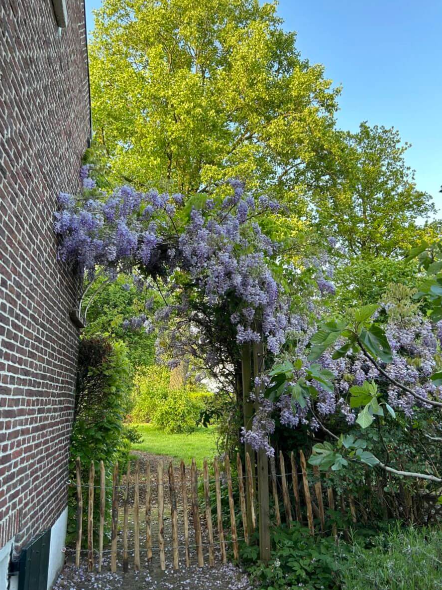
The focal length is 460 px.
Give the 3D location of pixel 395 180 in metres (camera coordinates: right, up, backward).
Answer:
(6.66, 4.38, -17.74)

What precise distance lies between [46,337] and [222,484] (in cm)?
358

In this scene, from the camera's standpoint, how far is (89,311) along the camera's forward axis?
36.4ft

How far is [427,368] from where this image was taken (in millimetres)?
4137

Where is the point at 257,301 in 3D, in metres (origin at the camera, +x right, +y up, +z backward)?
(0.35, -0.07, -4.48)

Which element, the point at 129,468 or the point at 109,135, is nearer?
the point at 129,468

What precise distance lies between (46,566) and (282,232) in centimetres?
390

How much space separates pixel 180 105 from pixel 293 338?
9914mm

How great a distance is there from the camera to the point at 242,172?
1203 cm

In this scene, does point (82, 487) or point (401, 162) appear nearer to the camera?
point (82, 487)

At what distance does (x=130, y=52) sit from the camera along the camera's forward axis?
15285 mm

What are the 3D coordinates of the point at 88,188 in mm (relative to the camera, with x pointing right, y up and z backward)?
(-1355, 1095, -4756)

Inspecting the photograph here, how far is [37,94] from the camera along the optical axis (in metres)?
3.16

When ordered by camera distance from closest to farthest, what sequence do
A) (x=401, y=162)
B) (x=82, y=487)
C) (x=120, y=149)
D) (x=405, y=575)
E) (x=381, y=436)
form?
1. (x=405, y=575)
2. (x=381, y=436)
3. (x=82, y=487)
4. (x=120, y=149)
5. (x=401, y=162)

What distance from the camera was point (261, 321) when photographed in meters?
4.72

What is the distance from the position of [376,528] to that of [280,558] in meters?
0.96

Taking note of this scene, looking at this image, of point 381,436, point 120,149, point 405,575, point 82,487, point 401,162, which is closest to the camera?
point 405,575

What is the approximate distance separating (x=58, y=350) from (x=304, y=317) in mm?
2435

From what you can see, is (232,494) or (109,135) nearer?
(232,494)

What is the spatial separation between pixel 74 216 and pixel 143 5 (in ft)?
46.7

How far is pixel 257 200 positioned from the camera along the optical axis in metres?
5.57

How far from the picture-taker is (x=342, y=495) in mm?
4448

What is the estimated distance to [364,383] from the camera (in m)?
1.41
